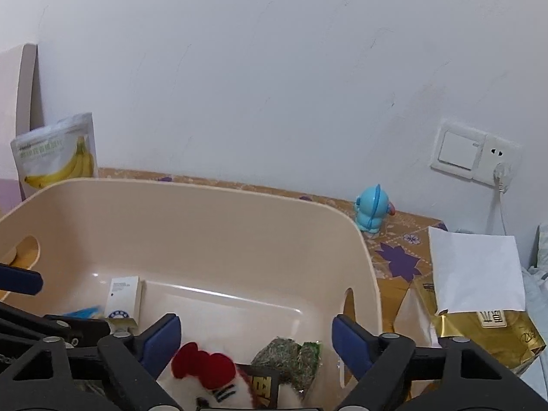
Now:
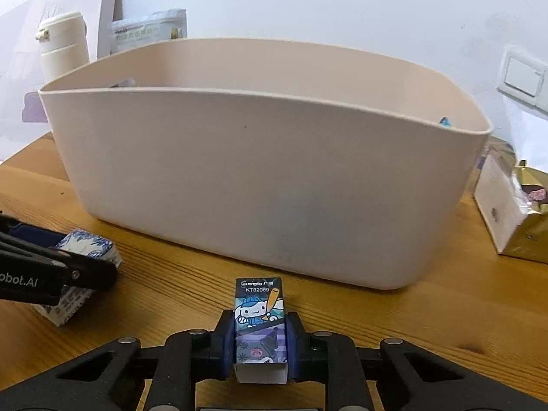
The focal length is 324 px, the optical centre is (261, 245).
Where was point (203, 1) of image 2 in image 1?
[117, 89]
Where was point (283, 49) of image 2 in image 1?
[178, 195]
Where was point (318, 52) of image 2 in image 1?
[216, 198]
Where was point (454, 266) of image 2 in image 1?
out of view
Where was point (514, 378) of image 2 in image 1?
out of view
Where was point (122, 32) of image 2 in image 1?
[27, 148]
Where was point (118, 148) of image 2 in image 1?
hidden
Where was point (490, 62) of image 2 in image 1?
[422, 140]
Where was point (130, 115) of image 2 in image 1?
hidden
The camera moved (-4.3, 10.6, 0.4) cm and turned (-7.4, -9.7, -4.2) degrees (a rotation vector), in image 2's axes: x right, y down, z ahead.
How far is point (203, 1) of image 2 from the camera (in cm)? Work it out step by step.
Match in image 1: (117, 89)
Lens distortion: too large to triangulate
Estimated depth ≈ 47.8 cm
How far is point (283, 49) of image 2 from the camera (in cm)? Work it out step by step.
Match in image 1: (178, 195)
Lens distortion: too large to triangulate
Estimated depth ≈ 27.0 cm
